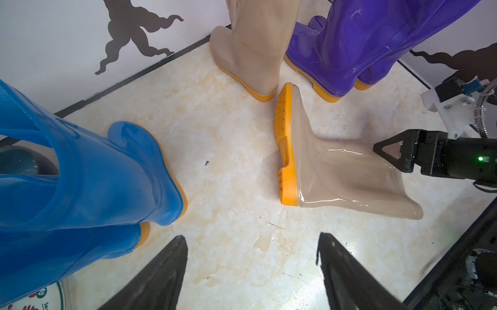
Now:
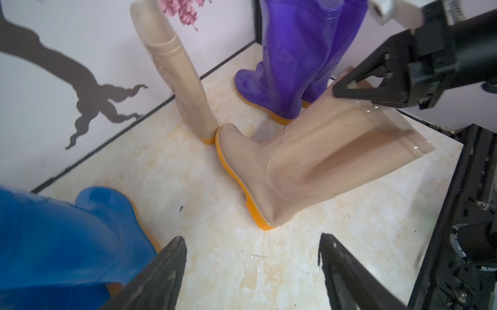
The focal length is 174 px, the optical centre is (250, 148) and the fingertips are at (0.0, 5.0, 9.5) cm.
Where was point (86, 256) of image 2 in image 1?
[132, 199]
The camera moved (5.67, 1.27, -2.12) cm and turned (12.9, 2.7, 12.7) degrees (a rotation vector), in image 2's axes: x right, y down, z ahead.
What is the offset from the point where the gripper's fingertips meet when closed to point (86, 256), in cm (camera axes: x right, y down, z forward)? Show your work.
Same point in image 1: (132, 199)
Lens distortion: small
Corrected for the turn = (132, 199) rotated by (-12.9, -2.7, -12.7) degrees = (125, 279)
Shift in x = 125 − 86 = 39 px
Pixels from centre = 125 − 250 = -125 px
Depth = (focal length × move right − pixels from centre × move ahead) ÷ shift = (174 × 5.67 − (-125) × (-2.12)) ÷ 39 = (986.58 − 265) ÷ 39 = 721.58 ÷ 39 = 18.5 cm
Right of the camera ≈ -17.5 cm
Down from the camera ≈ 10.8 cm
From the fingertips = (right, down, depth) − fingertips = (-17.5, 10.8, 18.5) − (0.0, 5.0, 9.5) = (-17.5, 5.8, 9.0) cm
Between the fingers? no
